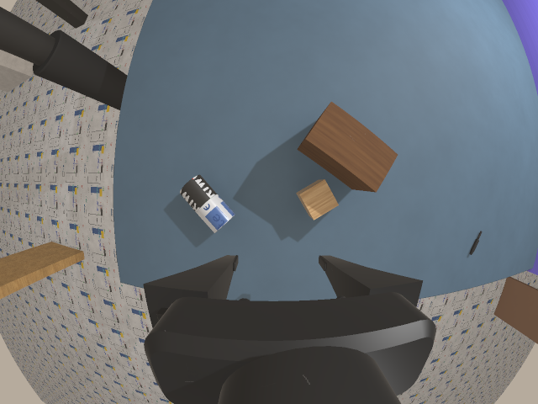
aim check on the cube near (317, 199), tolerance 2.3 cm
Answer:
no
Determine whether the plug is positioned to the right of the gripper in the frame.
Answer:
yes
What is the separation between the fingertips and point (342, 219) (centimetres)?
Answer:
The gap is 9.0 cm.
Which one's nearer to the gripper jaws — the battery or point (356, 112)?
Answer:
the battery
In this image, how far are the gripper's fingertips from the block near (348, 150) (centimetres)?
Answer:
9.5 cm.
